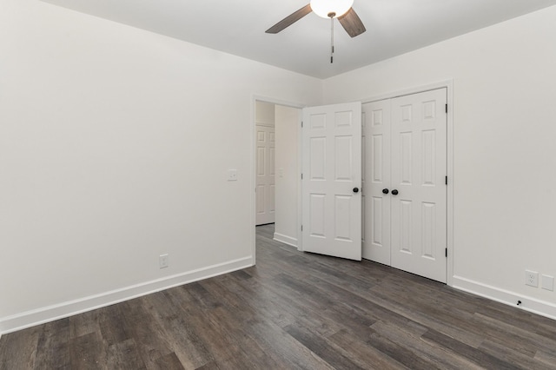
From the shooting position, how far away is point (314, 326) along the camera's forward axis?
2156mm

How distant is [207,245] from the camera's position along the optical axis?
312 centimetres

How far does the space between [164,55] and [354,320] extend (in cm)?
301

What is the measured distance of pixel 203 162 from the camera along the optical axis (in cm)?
306

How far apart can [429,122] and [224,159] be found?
2299 millimetres

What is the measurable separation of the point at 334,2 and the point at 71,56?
7.11ft

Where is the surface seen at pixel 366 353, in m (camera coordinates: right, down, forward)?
(0.58, 1.12, 1.83)

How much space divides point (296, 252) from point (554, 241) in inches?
106

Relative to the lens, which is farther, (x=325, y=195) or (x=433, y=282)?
(x=325, y=195)

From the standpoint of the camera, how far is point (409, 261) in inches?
127

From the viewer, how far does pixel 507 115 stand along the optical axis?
248cm

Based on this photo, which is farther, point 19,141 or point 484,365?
point 19,141

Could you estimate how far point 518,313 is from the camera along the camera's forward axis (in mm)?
2330

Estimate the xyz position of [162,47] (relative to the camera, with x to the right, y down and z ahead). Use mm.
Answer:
(-1144, -1369, 2756)

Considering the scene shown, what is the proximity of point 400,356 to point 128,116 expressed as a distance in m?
2.92

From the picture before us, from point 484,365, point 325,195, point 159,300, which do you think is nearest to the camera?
point 484,365

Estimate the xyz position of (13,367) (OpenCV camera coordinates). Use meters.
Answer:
(-1.65, 1.14, 1.73)

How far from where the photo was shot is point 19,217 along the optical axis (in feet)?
7.06

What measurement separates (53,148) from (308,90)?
3.07 metres

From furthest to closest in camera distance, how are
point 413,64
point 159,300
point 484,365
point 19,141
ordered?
1. point 413,64
2. point 159,300
3. point 19,141
4. point 484,365

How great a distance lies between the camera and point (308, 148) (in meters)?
3.90

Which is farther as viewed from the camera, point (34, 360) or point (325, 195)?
point (325, 195)

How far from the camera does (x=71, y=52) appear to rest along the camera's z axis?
232 centimetres
